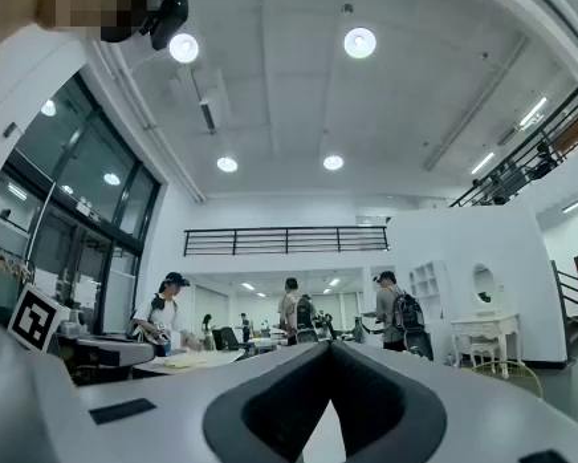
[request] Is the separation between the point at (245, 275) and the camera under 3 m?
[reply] no
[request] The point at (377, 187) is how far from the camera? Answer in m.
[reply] 5.837
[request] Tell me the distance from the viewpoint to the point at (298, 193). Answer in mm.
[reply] 6177
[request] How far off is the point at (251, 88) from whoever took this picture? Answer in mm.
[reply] 4190
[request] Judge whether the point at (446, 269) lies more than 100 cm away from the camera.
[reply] yes
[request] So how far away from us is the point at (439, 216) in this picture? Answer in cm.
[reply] 311.8
